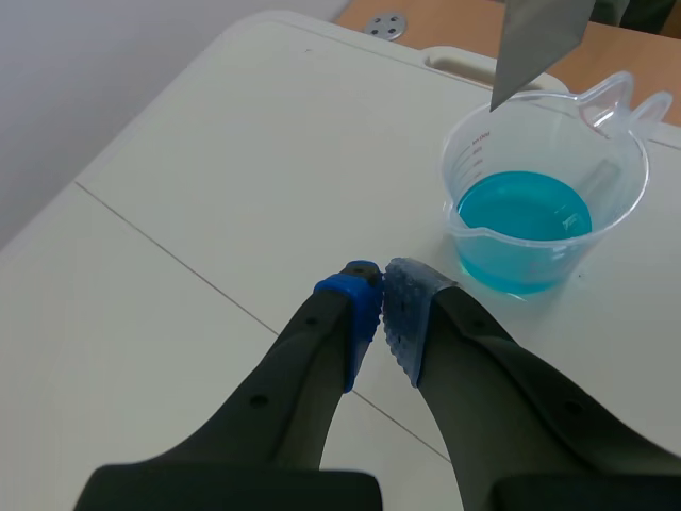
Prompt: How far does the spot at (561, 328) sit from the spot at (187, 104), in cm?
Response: 38.1

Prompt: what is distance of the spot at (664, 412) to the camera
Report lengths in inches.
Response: 8.5

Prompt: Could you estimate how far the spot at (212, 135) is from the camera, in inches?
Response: 15.1

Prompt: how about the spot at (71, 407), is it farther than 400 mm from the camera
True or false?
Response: False.

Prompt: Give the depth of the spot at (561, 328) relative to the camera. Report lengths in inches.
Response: 9.6

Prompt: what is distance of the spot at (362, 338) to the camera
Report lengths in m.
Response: 0.109

